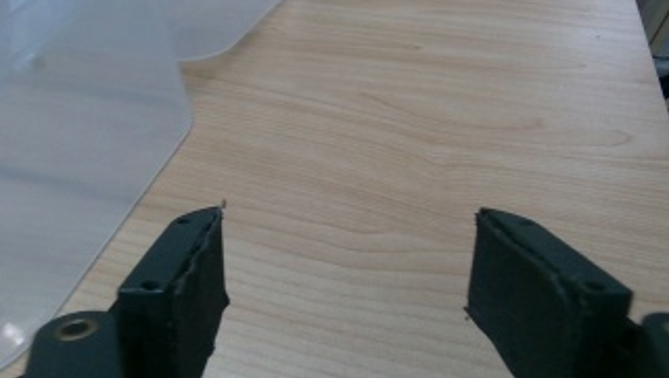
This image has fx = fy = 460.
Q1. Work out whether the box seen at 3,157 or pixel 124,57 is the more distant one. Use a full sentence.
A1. Between the box seen at 3,157 and pixel 124,57, the one lying at greater depth is pixel 124,57.

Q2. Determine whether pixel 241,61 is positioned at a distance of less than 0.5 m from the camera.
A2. Yes

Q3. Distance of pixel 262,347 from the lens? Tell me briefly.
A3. The z-distance from the camera to pixel 262,347 is 0.163 m.

